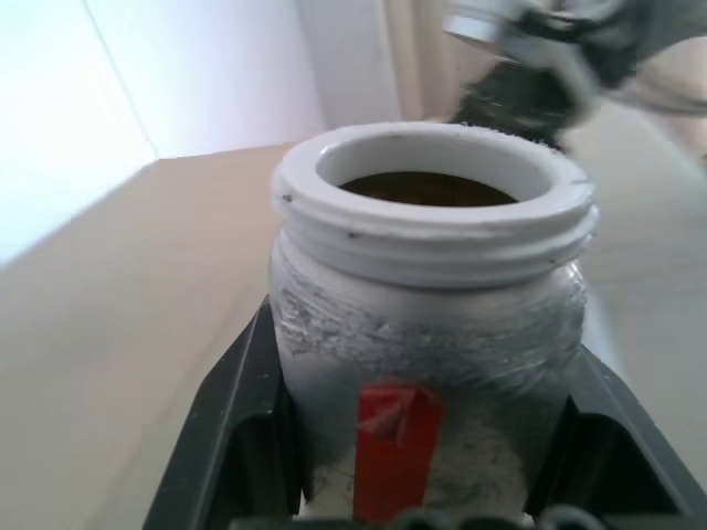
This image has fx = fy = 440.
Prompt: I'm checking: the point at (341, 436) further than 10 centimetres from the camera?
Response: No

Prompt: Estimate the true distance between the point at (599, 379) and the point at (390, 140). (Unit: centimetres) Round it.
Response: Approx. 5 centimetres

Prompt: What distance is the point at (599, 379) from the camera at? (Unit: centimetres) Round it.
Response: Approx. 7 centimetres

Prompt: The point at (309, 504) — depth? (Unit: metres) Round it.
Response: Approx. 0.07 metres

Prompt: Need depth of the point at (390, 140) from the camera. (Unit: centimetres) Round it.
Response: Approx. 7 centimetres

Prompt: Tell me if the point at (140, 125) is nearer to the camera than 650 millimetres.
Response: No

